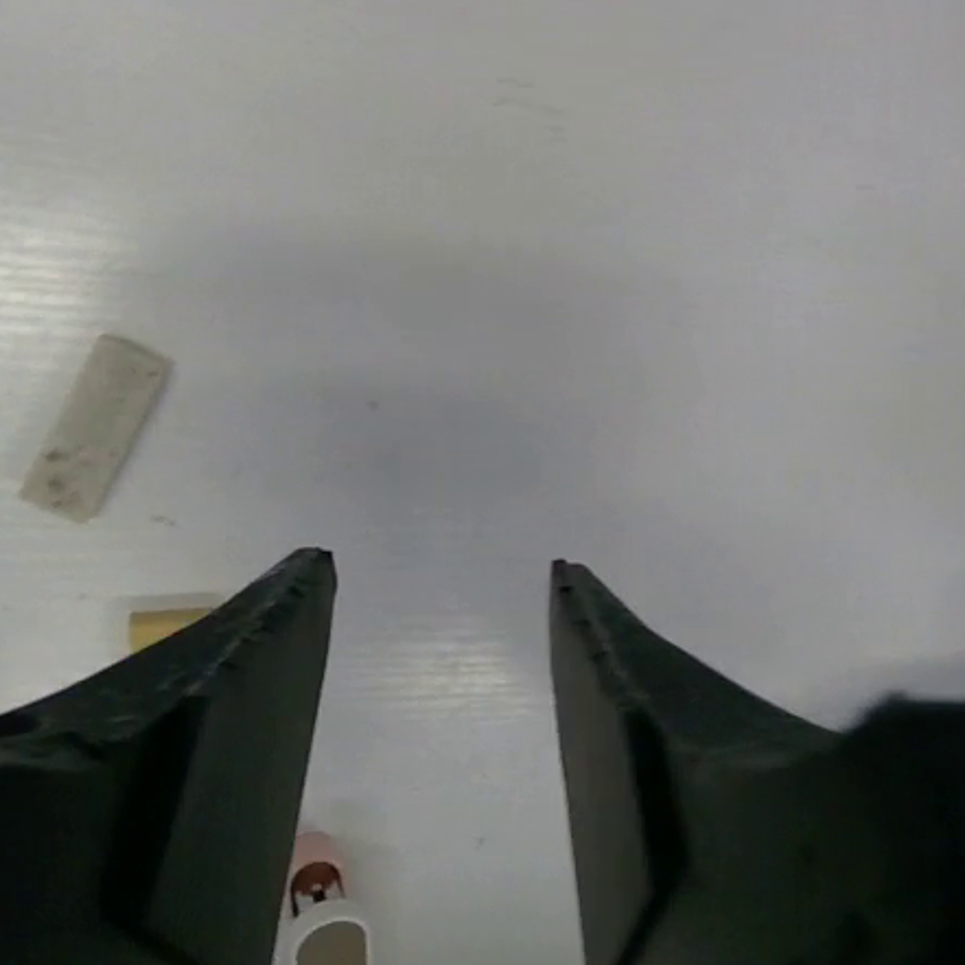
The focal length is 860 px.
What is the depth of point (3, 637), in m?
0.263
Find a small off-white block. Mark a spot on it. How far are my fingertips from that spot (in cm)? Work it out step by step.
Where the fingertips would meet: at (435, 574), depth: about 14.9 cm
Small off-white block: at (123, 377), depth: about 26.1 cm
Forward = object depth - fingertip depth = 26.1 - 14.9 = 11.2 cm
Right of the fingertips: about -10.0 cm
Down from the fingertips: about -4.7 cm
Total distance = sqrt(forward^2 + right^2 + down^2) = sqrt(11.2^2 + (-10.0)^2 + (-4.7)^2) = 15.7 cm
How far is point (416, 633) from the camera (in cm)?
31.1
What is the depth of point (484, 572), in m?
0.316
